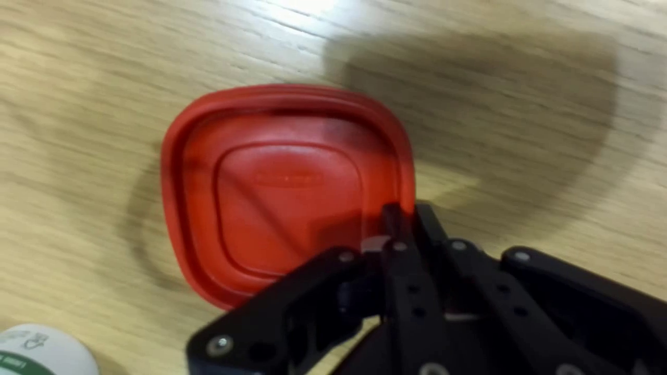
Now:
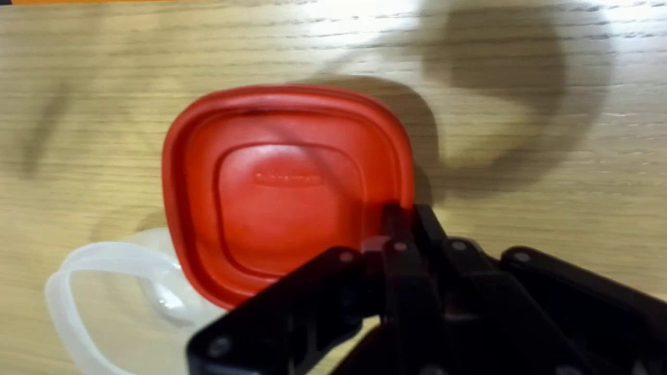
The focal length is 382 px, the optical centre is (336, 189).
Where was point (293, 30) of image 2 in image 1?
out of view
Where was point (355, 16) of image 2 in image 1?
out of view
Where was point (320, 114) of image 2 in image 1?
moved
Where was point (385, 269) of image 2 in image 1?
on the gripper
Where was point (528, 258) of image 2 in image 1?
on the gripper
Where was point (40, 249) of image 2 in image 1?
out of view
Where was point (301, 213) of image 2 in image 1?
moved
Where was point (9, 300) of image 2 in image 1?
out of view
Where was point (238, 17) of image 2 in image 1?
out of view
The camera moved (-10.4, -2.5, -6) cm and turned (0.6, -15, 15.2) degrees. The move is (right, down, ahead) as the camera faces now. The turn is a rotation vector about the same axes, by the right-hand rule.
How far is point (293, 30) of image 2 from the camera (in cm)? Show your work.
Same point in image 1: out of view, so can't triangulate
Estimated depth ~ 22.5 cm
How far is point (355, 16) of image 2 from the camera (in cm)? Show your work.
Same point in image 1: out of view, so can't triangulate
Estimated depth ~ 21.4 cm
